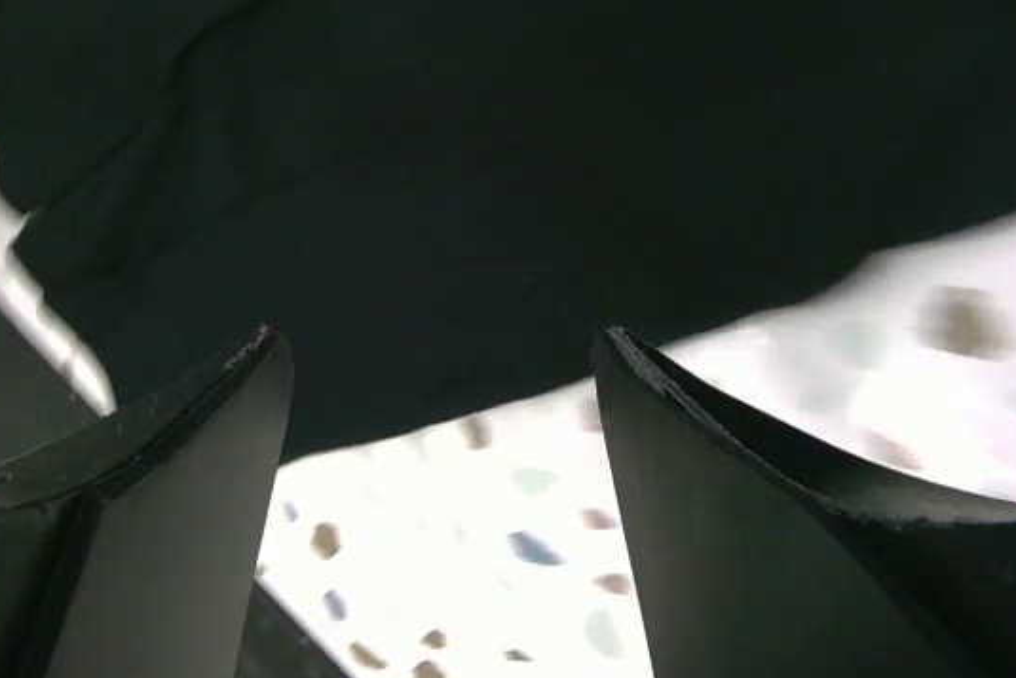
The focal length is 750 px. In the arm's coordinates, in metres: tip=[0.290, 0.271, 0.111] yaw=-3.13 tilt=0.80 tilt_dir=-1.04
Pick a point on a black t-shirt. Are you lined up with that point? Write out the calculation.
Black t-shirt: pixel (487, 71)
Going straight down, the gripper lands at: (580, 255)
Error right in the picture ≈ -0.030 m
Error up in the picture ≈ 0.056 m
Picture right, in the arm's axes = (cos(yaw), sin(yaw)) = (cos(-3.13), sin(-3.13)) = (-1.000, -0.012)
Picture up, in the arm's axes = (-sin(yaw), cos(yaw)) = (0.012, -1.000)
Move = error right · picture right + error up · picture up = -0.030 · (-1.000, -0.012) + 0.056 · (0.012, -1.000) = (0.031, -0.056) m
New position = tip + move = (0.290, 0.271) + (0.031, -0.056) = (0.321, 0.215) m
Distance to move = √(0.031² + (-0.056)²) = 0.064 m
Lined up (within 0.02 m)? 0.064 ≥ 0.02, so no
